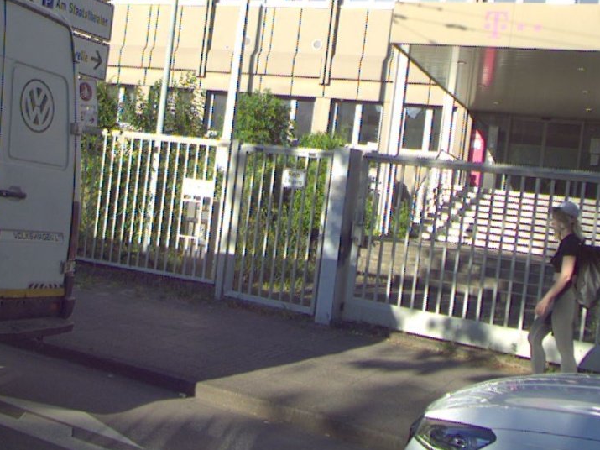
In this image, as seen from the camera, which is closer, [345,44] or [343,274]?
[343,274]

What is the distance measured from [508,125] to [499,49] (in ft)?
33.6

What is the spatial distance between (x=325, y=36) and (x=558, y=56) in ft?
40.6

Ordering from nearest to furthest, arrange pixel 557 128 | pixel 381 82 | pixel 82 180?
pixel 82 180 < pixel 381 82 < pixel 557 128

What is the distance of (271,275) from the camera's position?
1254 cm

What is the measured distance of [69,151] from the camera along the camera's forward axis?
5.69m

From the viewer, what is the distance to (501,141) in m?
26.6

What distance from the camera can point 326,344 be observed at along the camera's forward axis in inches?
345

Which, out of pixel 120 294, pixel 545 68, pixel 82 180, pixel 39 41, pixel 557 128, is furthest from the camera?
pixel 557 128

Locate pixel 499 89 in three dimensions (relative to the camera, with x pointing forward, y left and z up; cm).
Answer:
(2156, -499, 332)

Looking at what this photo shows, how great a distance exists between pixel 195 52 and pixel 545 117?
39.9 feet

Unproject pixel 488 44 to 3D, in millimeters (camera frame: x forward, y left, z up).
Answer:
(16481, -3620, 3394)

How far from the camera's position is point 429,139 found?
27.2m

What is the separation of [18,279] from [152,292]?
17.1ft

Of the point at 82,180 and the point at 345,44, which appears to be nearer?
the point at 82,180

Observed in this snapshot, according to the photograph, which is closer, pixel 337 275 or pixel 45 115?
pixel 45 115

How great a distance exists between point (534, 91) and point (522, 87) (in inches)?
25.0

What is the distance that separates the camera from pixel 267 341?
8.55 metres

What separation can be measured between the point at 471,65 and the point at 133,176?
9.73 meters

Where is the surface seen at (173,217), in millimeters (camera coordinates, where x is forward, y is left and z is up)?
(10922, 1711, 96)

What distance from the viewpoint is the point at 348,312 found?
32.1ft

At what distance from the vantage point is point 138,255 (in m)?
11.1

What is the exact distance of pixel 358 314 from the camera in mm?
9735
